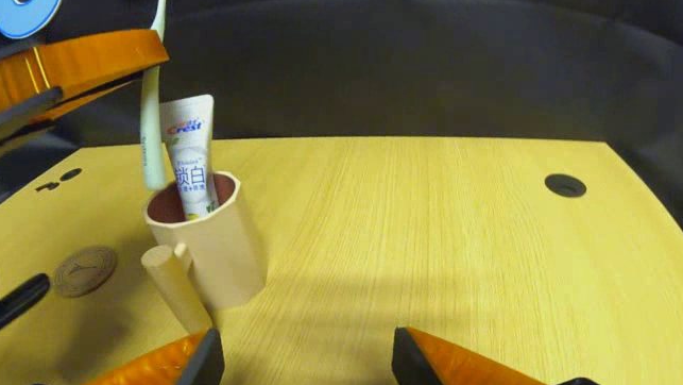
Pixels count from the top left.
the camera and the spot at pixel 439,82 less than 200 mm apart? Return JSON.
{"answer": false}
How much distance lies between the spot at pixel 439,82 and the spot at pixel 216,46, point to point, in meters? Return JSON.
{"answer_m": 0.316}
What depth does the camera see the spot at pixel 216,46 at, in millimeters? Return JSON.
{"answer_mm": 421}
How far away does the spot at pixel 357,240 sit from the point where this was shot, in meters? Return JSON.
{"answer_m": 0.302}
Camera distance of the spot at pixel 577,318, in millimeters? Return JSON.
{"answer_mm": 189}
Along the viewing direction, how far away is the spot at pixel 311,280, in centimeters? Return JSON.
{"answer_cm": 26.4}
